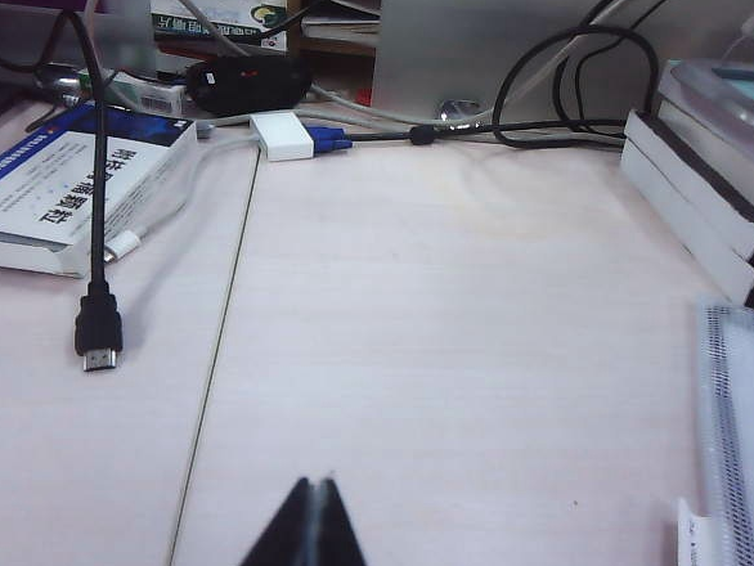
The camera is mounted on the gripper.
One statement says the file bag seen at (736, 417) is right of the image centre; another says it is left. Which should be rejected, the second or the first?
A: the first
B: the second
B
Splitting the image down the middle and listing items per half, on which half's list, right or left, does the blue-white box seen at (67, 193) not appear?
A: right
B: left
A
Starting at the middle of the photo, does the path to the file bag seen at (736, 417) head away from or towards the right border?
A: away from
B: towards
B
